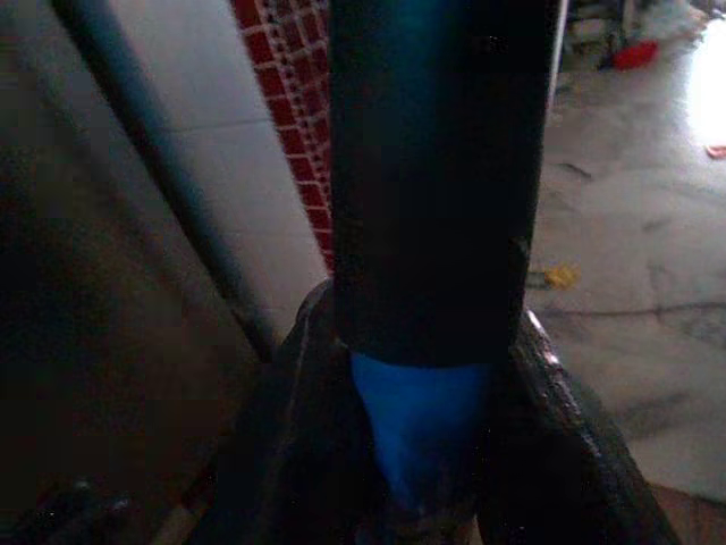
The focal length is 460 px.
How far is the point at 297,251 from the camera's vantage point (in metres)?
0.882

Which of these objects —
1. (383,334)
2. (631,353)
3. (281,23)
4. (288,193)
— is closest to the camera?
(383,334)

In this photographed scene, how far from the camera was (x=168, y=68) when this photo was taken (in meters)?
0.767

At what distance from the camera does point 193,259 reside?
0.914m

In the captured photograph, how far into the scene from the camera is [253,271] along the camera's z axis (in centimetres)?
100.6

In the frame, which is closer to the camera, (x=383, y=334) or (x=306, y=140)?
(x=383, y=334)

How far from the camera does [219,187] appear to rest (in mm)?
896

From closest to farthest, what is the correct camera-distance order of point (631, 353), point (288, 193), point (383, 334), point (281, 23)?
point (383, 334) < point (281, 23) < point (288, 193) < point (631, 353)

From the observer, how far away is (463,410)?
0.062 meters

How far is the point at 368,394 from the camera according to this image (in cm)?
6.2

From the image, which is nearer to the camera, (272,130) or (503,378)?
(503,378)

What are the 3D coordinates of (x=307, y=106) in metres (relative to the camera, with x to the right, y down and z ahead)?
(-0.081, -0.248, 0.697)

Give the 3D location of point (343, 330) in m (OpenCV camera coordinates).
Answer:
(-0.003, 0.008, 0.062)

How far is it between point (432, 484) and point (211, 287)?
0.945m

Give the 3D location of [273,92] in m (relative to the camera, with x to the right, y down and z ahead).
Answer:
(-0.129, -0.261, 0.678)

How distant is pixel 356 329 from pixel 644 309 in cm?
117.4

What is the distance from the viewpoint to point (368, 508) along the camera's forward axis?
0.219ft

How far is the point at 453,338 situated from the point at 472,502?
0.029 m

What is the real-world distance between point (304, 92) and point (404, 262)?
692 millimetres

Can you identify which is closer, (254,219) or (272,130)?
(272,130)

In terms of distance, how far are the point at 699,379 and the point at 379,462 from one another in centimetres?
105.7

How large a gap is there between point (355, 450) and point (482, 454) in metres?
0.020

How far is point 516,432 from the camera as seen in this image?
0.202 feet
